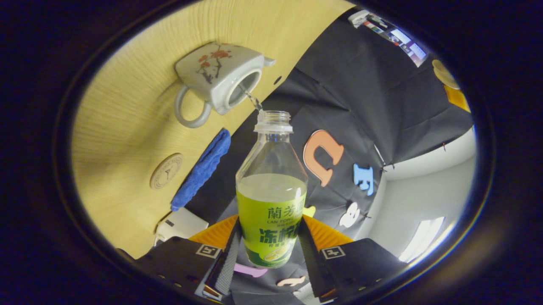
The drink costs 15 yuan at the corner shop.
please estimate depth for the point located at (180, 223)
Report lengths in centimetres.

36.0 cm

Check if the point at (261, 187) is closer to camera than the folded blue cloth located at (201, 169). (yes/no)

Yes

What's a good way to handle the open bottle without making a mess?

Grip it gently and avoid squeezing.

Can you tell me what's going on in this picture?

A gripper with orange fingers holds a clear bottle of yellow-green drink near a white pitcher with a floral design on a wooden surface, with colorful letters on a dark cloth nearby.

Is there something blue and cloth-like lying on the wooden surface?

Yes, there is.

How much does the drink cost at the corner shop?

It costs 15 yuan.

